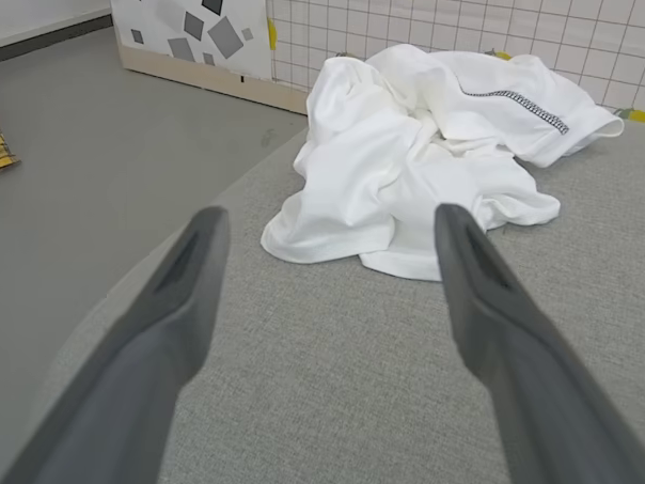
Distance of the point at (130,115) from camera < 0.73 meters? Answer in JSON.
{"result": false}
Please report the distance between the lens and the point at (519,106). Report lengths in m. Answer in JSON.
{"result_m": 0.371}
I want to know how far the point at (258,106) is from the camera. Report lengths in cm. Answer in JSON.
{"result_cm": 133.8}
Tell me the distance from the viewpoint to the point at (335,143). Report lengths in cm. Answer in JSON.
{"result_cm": 32.6}
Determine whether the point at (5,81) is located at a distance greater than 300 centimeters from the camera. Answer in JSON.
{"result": false}
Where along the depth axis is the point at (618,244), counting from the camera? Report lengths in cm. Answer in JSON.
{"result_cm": 33.8}
